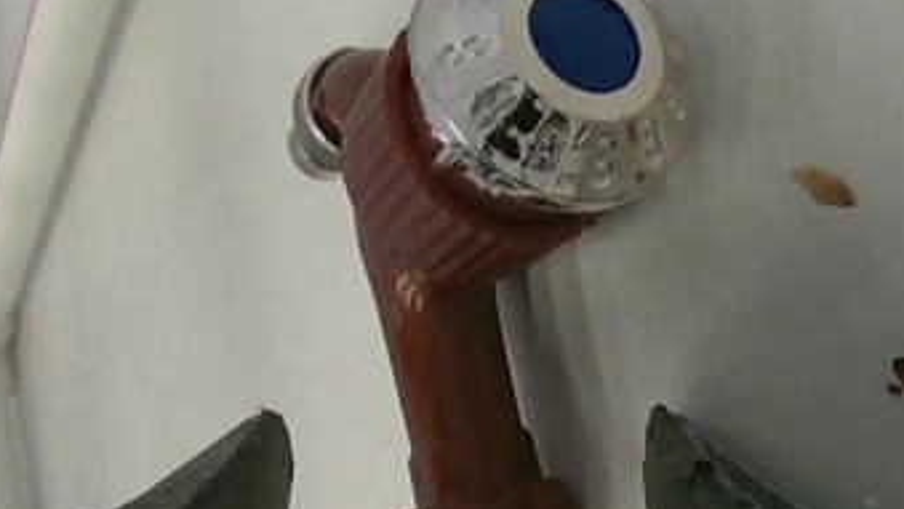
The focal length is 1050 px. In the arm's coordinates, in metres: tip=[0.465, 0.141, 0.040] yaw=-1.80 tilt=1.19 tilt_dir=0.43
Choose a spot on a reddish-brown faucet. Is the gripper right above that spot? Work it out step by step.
Reddish-brown faucet: pixel (524, 110)
Going straight down, the gripper lands at: (605, 425)
Gap right in the image ≈ 0.025 m (measured in the arm's xy plane; from this camera angle, the point appears left of the landing spot)
Gap up in the image ≈ 0.044 m
Image right, in the arm's axes = (cos(yaw), sin(yaw)) = (cos(-1.80), sin(-1.80)) = (-0.227, -0.974)
Image up, in the arm's axes = (-sin(yaw), cos(yaw)) = (0.974, -0.227)
Move = gap right × image right + gap up × image up = 0.025 × (-0.227, -0.974) + 0.044 × (0.974, -0.227) = (0.037, -0.034) m
Target = tip + move = (0.465, 0.141) + (0.037, -0.034) = (0.502, 0.107) m
Distance to move = √(0.037² + (-0.034)²) = 0.050 m
Lined up (within 0.02 m)? 0.050 ≥ 0.02, so no
